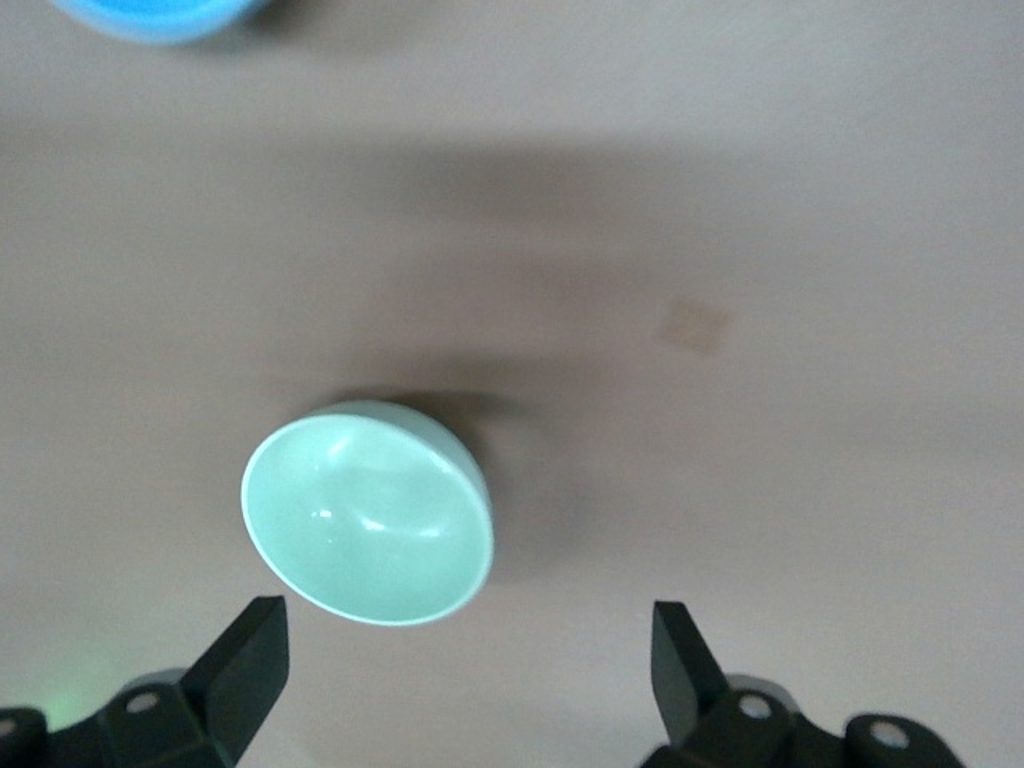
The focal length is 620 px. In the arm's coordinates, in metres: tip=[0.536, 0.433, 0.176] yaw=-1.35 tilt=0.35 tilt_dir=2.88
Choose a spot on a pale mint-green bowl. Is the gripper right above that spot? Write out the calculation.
Pale mint-green bowl: pixel (368, 504)
Going straight down, the gripper lands at: (547, 364)
Offset right in the picture ≈ -0.102 m
Offset up in the picture ≈ -0.088 m
Picture right, in the arm's axes = (cos(yaw), sin(yaw)) = (cos(-1.35), sin(-1.35)) = (0.219, -0.976)
Picture up, in the arm's axes = (-sin(yaw), cos(yaw)) = (0.976, 0.219)
Move = offset right * picture right + offset up * picture up = -0.102 * (0.219, -0.976) + (-0.088) * (0.976, 0.219) = (-0.108, 0.080) m
Goal = tip + move = (0.536, 0.433) + (-0.108, 0.080) = (0.428, 0.513) m
Distance to move = sqrt((-0.108)^2 + 0.080^2) = 0.134 m
Lined up (within 0.02 m)? 0.134 >= 0.02, so no
